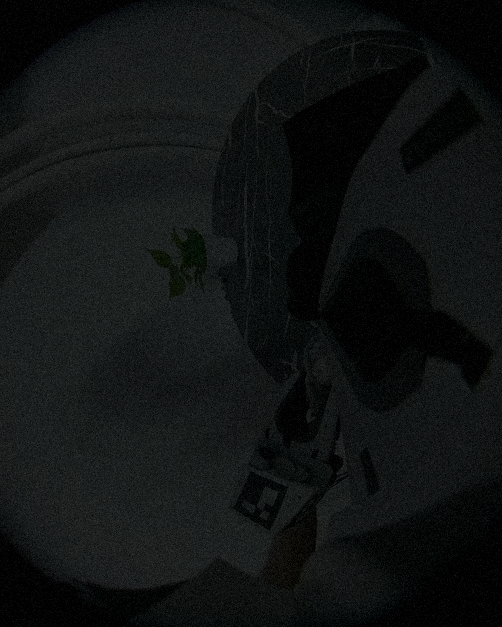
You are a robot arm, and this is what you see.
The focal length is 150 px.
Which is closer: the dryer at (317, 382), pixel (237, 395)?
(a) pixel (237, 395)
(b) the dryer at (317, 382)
b
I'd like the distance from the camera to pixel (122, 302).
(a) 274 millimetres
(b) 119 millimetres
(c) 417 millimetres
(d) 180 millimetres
c
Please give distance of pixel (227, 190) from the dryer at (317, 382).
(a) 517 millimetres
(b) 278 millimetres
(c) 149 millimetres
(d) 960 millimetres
a
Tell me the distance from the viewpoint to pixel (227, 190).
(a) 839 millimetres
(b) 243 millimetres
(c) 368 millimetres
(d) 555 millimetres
c
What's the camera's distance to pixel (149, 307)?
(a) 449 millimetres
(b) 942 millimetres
a
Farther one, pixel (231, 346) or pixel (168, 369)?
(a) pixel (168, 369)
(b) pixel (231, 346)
b
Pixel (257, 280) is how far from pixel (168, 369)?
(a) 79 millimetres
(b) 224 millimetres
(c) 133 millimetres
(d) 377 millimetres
d
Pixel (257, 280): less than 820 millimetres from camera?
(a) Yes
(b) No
a
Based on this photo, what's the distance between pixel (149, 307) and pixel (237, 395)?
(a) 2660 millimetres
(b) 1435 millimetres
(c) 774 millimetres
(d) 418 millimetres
d
